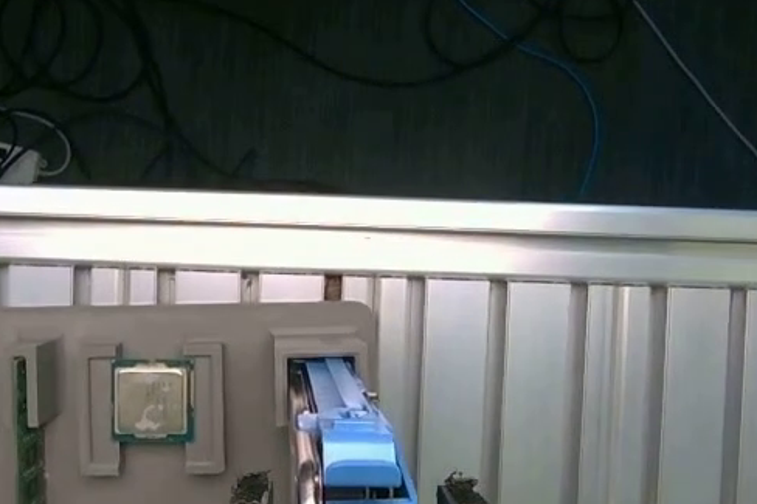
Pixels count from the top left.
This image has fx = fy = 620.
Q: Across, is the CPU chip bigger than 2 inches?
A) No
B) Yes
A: A
